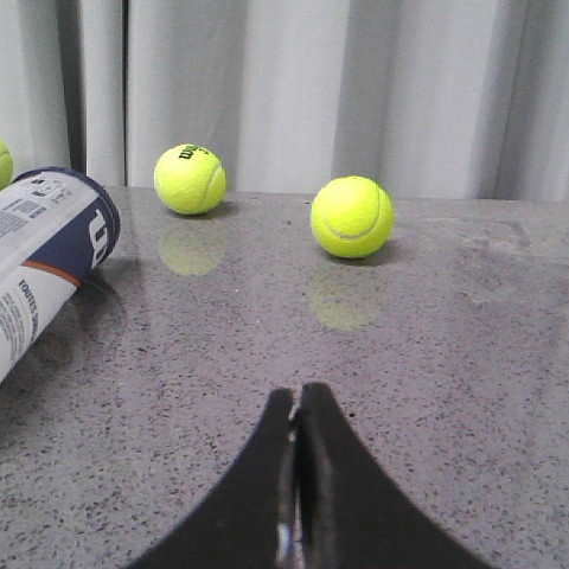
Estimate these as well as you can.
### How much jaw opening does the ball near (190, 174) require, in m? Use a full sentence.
The ball near (190, 174) is approximately 0.066 m in width.

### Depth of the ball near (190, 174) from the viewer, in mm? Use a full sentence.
The camera sees the ball near (190, 174) at a depth of 540 mm.

